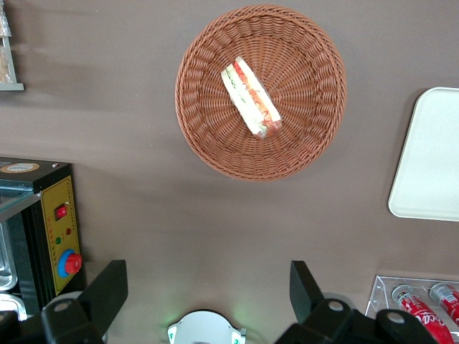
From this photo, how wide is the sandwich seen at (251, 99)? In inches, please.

~2.0in.

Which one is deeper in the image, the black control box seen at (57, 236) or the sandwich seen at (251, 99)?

The black control box.

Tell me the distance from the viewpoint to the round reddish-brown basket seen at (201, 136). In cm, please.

~52.1cm.

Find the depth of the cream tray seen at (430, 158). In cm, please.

~55.2cm.

